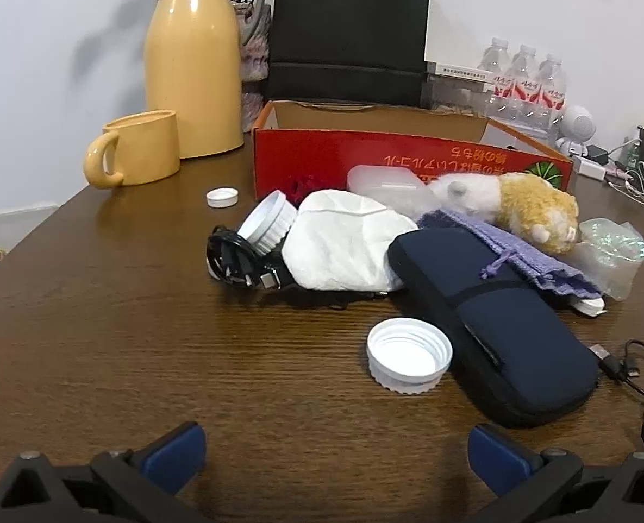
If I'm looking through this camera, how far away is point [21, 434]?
The distance between the lens and point [21, 434] is 14.4 centimeters.
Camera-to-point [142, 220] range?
Measured from the camera, point [142, 220] is 35.2 centimeters away.
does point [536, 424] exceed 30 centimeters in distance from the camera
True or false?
false
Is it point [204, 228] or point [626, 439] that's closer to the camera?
Measured from the camera, the closer of point [204, 228] and point [626, 439] is point [626, 439].
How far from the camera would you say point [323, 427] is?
From where the picture was taken, point [323, 427] is about 16.2 centimeters away.
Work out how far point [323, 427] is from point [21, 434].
Measured in 3D, the distance from point [323, 427] to point [21, 434] is 15.1 centimeters.
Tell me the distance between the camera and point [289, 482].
The camera's distance to point [289, 482] comes out to 13.8 centimeters.
